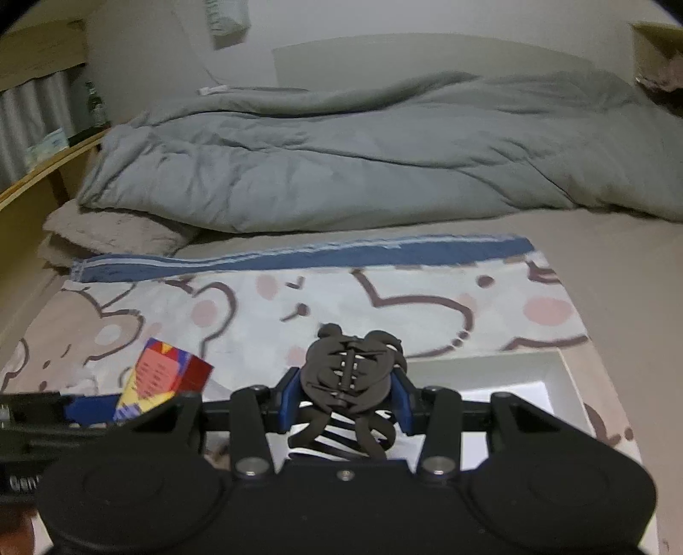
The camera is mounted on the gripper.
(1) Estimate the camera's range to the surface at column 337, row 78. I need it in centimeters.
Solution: 86.2 cm.
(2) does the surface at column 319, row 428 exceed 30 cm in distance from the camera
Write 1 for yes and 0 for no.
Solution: 0
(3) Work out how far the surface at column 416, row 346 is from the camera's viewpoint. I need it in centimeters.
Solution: 35.3 cm.
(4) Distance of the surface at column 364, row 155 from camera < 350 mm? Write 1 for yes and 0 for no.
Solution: 0
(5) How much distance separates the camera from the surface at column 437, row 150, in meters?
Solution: 0.546 m.
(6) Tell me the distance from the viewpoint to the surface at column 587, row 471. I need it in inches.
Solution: 1.7 in.
